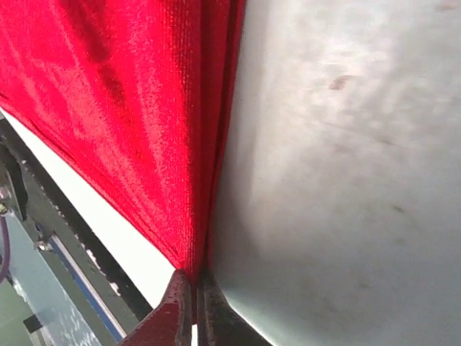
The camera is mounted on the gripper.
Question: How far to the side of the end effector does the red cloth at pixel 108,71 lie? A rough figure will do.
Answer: Left by 0.03 m

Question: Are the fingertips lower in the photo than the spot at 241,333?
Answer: No

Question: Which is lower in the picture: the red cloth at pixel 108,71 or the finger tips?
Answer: The finger tips

